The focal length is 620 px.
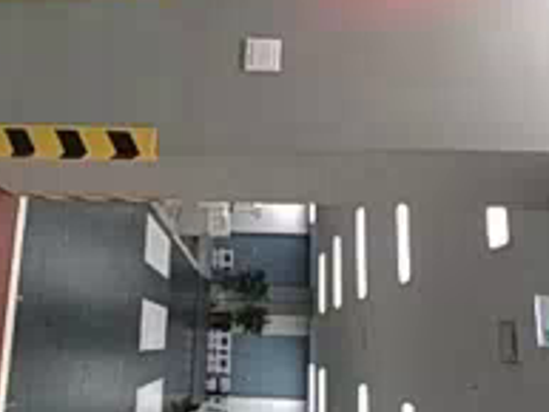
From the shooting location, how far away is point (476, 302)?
4578 mm

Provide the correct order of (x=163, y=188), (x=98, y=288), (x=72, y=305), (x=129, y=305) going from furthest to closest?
(x=129, y=305) → (x=98, y=288) → (x=72, y=305) → (x=163, y=188)

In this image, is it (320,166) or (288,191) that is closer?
(320,166)

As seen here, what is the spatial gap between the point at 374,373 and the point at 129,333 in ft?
11.071

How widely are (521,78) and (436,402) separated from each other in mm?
3847

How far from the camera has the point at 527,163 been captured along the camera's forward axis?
7.344 feet

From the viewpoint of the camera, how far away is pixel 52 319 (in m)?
3.682

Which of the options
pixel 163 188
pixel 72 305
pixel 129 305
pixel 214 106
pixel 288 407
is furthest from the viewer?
pixel 288 407

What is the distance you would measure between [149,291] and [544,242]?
445.4cm

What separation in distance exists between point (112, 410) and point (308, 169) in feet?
12.661

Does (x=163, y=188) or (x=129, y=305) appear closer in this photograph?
(x=163, y=188)

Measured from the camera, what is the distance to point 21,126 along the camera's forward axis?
2085 mm

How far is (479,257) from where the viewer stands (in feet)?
14.945

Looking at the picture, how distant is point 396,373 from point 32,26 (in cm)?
572.8

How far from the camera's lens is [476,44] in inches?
87.47

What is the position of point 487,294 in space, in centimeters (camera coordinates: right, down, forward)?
(138.6, 58.4, 438.3)

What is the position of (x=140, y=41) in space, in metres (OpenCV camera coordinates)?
(-0.488, -0.599, 2.178)

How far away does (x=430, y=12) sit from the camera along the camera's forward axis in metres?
2.246

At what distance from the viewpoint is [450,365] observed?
5105 mm

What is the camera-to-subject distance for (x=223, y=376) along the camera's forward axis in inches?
452.62

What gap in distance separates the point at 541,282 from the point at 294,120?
2.127m

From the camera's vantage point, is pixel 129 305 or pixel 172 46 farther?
pixel 129 305

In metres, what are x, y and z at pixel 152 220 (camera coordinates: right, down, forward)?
(-1.438, 0.165, 7.060)
